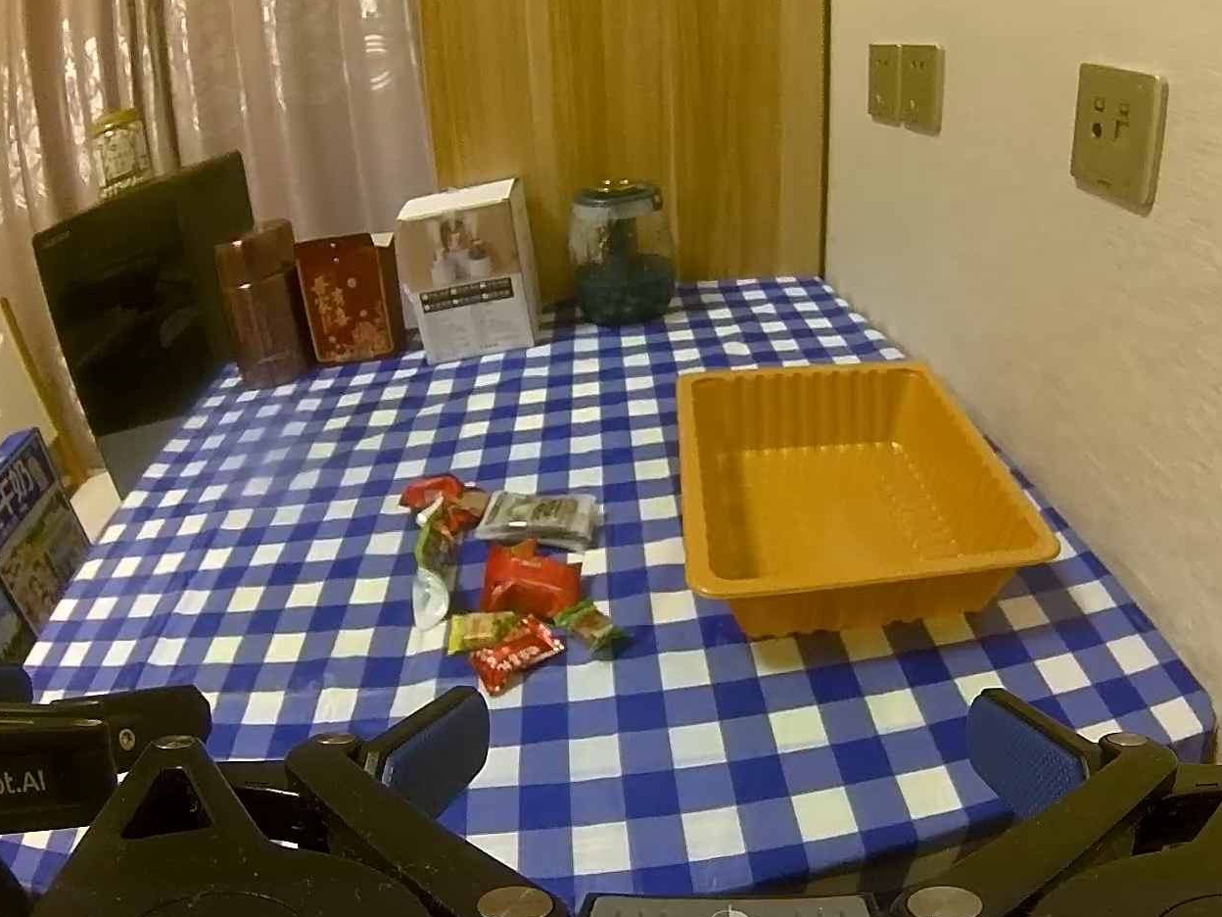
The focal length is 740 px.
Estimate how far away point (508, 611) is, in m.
0.452
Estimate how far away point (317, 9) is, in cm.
121.3
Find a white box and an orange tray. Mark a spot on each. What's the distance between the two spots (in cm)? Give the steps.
White box: pixel (466, 249), depth ≈ 74.0 cm
Orange tray: pixel (841, 497), depth ≈ 56.0 cm
Gap across the image ≈ 46.6 cm
Depth gap = 74.0 − 56.0 = 18.0 cm
Distance = √(gap across the image² + depth gap²) = √(46.6² + 18.0²) = 50.0 cm
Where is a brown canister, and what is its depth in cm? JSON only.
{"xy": [265, 315], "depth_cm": 74.3}
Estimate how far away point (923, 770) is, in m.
0.355
